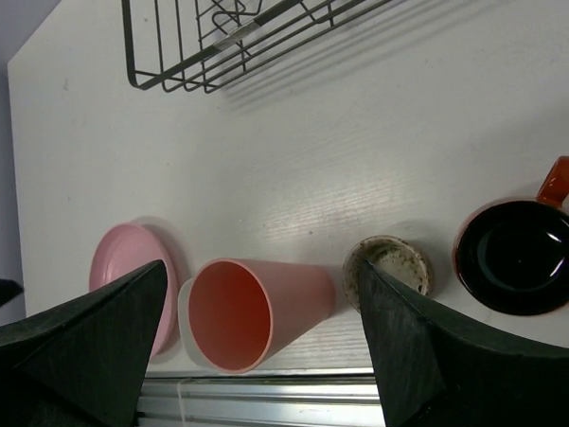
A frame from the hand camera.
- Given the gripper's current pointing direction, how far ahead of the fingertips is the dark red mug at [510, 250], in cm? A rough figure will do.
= 8
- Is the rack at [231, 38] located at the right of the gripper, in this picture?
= No
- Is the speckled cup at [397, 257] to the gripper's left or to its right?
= right
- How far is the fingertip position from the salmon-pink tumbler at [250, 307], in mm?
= 205
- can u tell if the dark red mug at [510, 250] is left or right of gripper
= right
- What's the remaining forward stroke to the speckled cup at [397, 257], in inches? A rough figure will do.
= 4
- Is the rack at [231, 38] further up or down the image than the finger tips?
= Up
